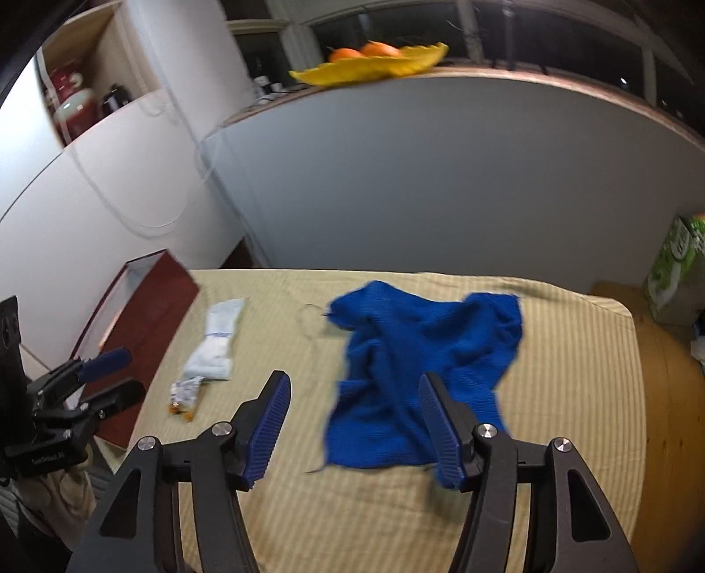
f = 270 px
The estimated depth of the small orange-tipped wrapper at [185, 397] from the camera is 0.263 metres.
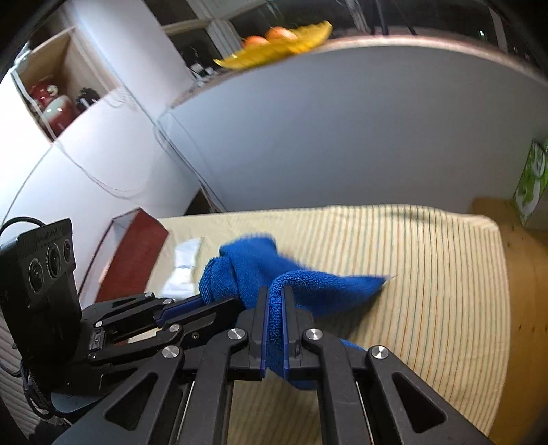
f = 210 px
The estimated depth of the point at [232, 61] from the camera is 0.351 metres.
